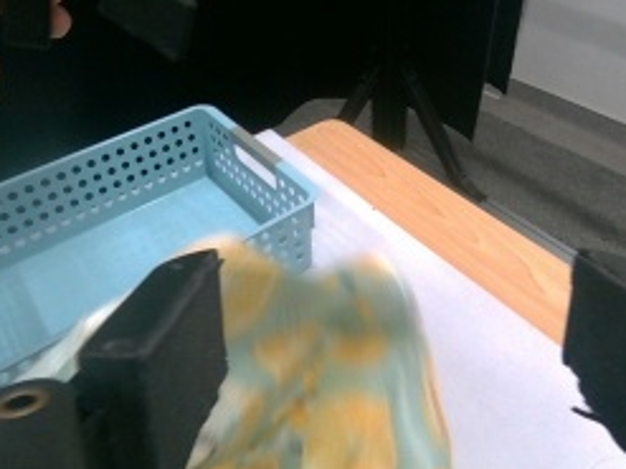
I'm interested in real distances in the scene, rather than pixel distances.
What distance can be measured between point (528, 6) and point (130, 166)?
157.3cm

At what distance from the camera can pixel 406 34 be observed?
4.908 ft

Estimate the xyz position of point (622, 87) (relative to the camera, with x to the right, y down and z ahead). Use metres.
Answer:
(0.907, -0.431, 1.571)

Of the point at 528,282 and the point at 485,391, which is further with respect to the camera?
the point at 528,282

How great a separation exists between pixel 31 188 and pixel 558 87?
1.665 m

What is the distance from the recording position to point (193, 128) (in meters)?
0.592

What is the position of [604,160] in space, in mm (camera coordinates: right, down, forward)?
(872, -220, 1600)

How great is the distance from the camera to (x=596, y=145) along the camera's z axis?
165.1 cm

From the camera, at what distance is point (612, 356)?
8.4 centimetres

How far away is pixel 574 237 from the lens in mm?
1381

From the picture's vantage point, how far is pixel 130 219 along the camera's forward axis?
58.4cm

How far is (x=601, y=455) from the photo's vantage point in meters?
0.352

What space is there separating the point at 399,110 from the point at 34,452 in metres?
1.644

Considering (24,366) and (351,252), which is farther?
(351,252)

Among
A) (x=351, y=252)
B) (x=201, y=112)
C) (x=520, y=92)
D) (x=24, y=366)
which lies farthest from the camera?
(x=520, y=92)

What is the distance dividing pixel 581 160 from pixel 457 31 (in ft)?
1.877

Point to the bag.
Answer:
(318,419)

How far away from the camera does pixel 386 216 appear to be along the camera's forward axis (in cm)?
55.4
